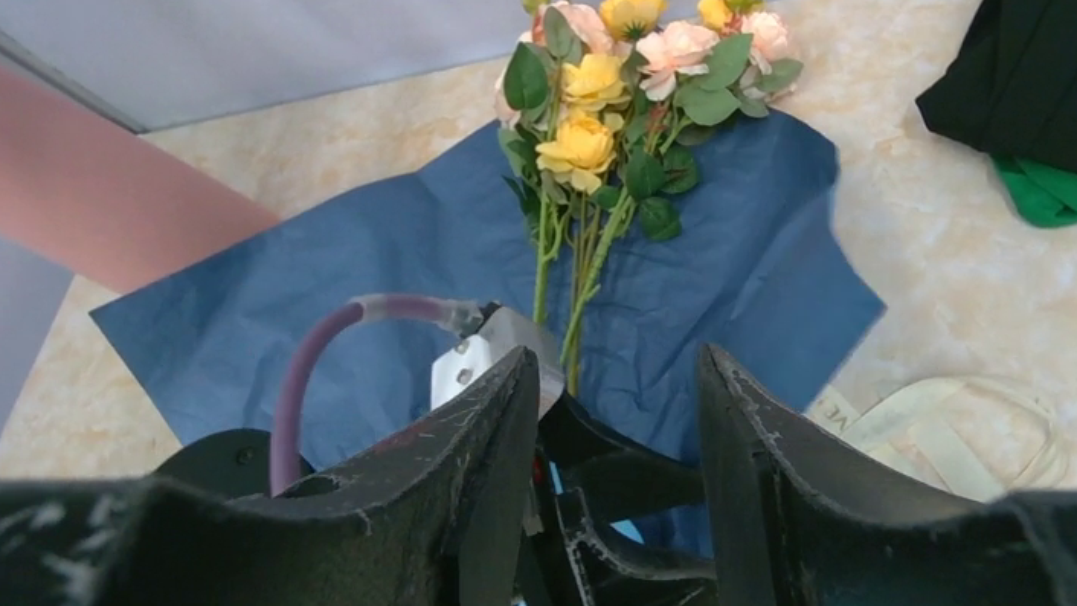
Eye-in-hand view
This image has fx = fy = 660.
Is it false that the blue paper at (752,287) sits left of the photo's centre? Answer in JSON.
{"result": "yes"}
Because of the blue paper at (752,287), which side of the frame is the safe lane, right or left? Answer in JSON.
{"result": "left"}
